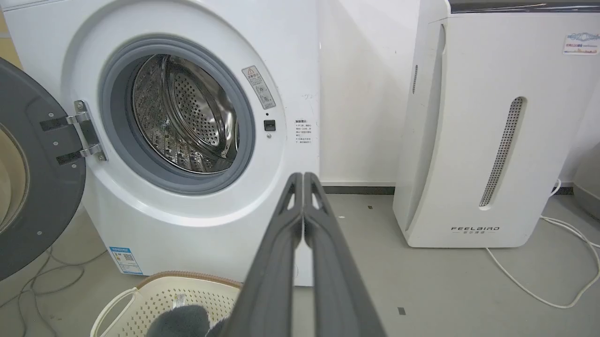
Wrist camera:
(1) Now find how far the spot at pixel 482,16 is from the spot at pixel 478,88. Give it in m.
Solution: Close to 0.147 meters.
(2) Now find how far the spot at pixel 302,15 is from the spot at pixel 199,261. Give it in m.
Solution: Close to 0.625 meters.
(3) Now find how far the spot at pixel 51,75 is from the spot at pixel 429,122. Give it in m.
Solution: Close to 0.854 meters.
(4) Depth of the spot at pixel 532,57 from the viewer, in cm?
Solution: I'd estimate 47.4 centimeters.
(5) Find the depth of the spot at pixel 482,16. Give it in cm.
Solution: The camera is 45.9 centimeters from the spot at pixel 482,16.
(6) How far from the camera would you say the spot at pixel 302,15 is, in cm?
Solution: The spot at pixel 302,15 sits about 35.5 centimeters away.
